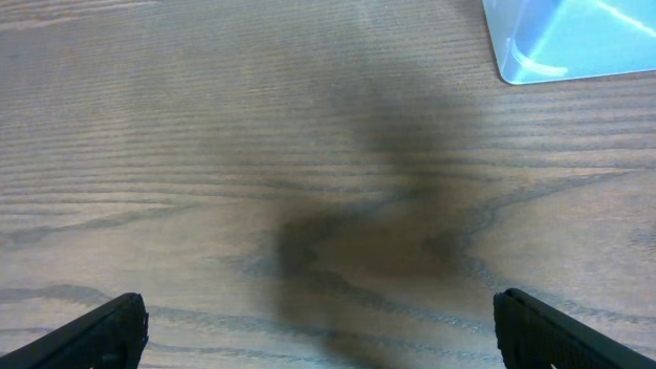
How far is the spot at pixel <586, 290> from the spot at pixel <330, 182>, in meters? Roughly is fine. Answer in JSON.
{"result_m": 0.15}
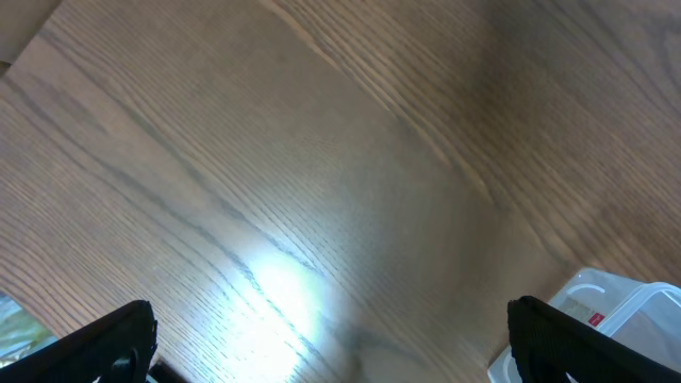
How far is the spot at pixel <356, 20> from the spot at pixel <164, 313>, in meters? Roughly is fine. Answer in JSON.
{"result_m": 0.40}
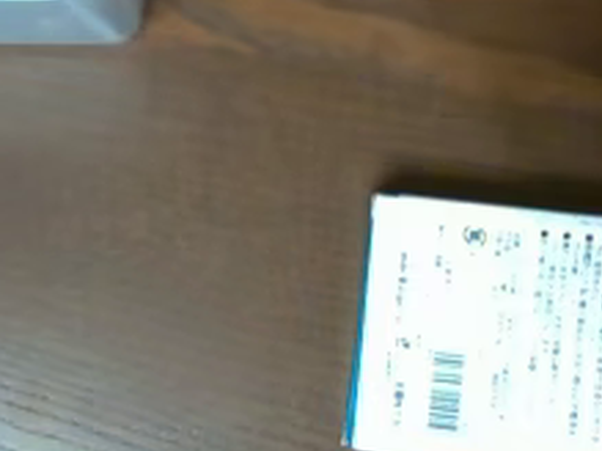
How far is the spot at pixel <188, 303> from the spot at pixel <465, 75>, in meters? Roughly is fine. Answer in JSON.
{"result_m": 0.11}
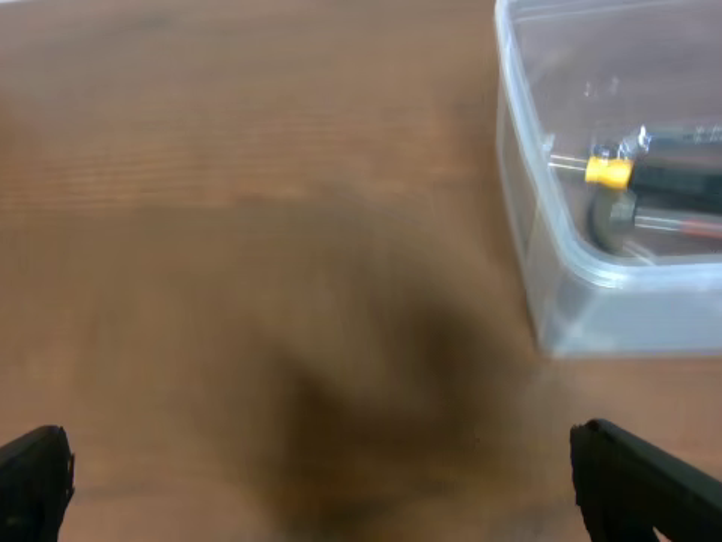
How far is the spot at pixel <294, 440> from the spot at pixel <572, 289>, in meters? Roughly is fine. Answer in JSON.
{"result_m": 0.15}
